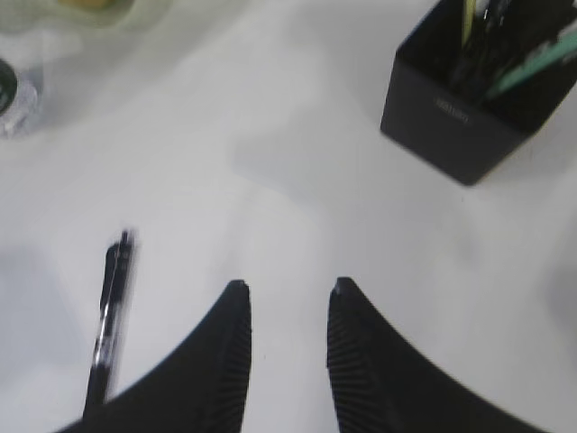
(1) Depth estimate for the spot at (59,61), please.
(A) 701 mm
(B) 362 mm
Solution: B
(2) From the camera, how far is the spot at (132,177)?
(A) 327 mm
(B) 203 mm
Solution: A
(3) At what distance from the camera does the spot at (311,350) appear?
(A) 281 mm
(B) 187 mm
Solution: A
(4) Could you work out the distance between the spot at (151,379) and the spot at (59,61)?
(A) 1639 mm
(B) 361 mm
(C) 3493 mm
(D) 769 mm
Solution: B
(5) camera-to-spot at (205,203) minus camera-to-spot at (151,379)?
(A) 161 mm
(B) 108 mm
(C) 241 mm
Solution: C
